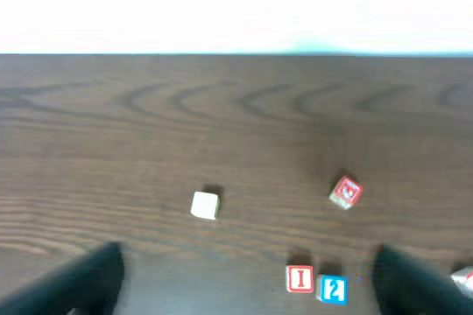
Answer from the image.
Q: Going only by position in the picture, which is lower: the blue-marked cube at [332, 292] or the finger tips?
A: the blue-marked cube at [332, 292]
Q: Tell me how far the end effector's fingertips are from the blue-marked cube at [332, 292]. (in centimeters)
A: 30.3 cm
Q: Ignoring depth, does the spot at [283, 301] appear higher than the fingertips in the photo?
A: no
